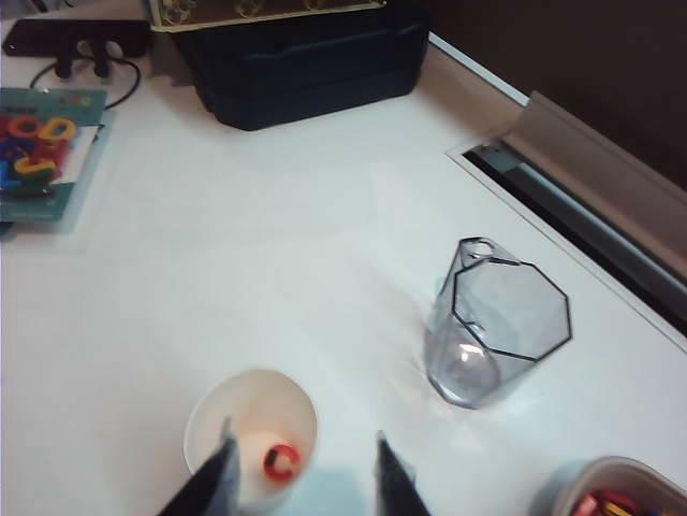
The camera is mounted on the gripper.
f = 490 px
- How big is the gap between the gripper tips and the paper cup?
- 0.240 m
